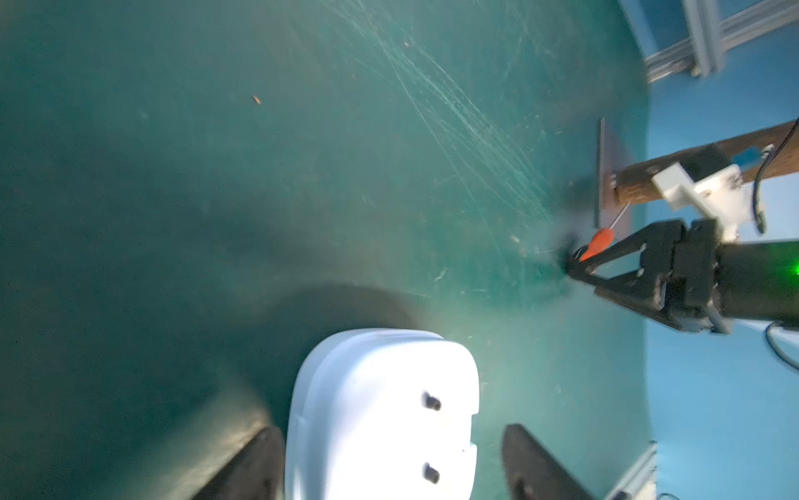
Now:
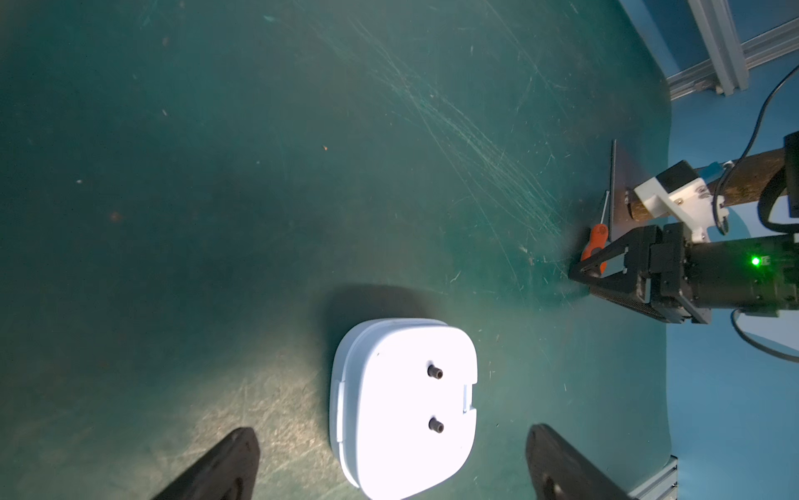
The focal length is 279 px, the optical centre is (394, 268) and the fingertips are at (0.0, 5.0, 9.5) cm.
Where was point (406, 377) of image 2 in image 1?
[395, 411]
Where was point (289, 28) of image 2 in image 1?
out of view
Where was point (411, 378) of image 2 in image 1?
[401, 413]
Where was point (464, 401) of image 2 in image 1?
[464, 436]
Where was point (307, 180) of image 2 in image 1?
[227, 144]
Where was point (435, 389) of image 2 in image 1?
[432, 425]
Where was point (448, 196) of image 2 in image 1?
[430, 174]
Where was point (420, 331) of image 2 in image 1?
[410, 348]
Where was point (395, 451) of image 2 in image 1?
out of view
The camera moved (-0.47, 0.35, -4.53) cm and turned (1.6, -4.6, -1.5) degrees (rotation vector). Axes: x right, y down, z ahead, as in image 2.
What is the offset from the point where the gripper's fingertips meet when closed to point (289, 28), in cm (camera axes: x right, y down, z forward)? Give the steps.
Same point in image 1: out of view, so can't triangulate
Depth ~ 16.0 cm
Right of the camera ~ -6.0 cm
Down from the camera ~ -12.9 cm
From the fingertips = (right, down, depth) - fingertips = (-6.0, -12.9, 16.0) - (0.0, 5.0, 9.5) = (-6.0, -17.9, 6.5) cm
Between the fingers? no
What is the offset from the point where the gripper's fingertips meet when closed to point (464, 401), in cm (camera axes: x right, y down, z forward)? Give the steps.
Same point in image 1: (464, 436)
Lens distortion: small
Corrected for the turn = (464, 436) rotated by (-1.6, 4.6, 1.5) degrees = (485, 453)
Disparity in y = 453 - 401 = 52 px
Pixels from centre = 453 - 268 = 185 px
Depth = (focal length * move down - pixels from centre * move ahead) / disparity = (279 * 0.35 - 185 * (-4.53)) / 52 = (97.65 - (-838.05)) / 52 = 935.7 / 52 = 18.0 cm
Right of the camera ~ 4.5 cm
Down from the camera ~ 7.9 cm
From the fingertips = (right, down, depth) - fingertips = (4.5, 7.9, 18.0) - (0.0, 5.0, 9.5) = (4.5, 2.9, 8.5) cm
Between the fingers? no
